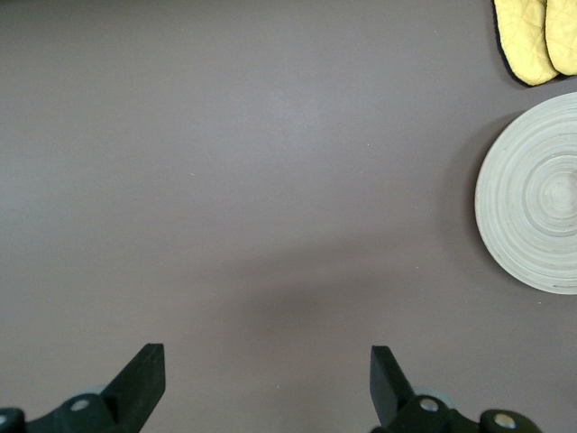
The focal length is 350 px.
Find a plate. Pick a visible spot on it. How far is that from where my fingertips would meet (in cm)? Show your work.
Where the fingertips would meet: pixel (269, 352), depth ≈ 16.4 cm
Plate: pixel (526, 194), depth ≈ 52.6 cm
Ahead = object depth − fingertip depth = 52.6 − 16.4 = 36.2 cm
Right of the fingertips ≈ 36.7 cm
Down from the fingertips ≈ -10.2 cm
Distance = √(ahead² + right² + down²) = √(36.2² + 36.7² + (-10.2)²) = 52.5 cm
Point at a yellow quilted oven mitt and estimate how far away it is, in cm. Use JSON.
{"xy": [519, 17], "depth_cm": 49.8}
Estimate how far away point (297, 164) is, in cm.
54.9
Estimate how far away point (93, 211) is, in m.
0.569
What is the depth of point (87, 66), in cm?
53.8
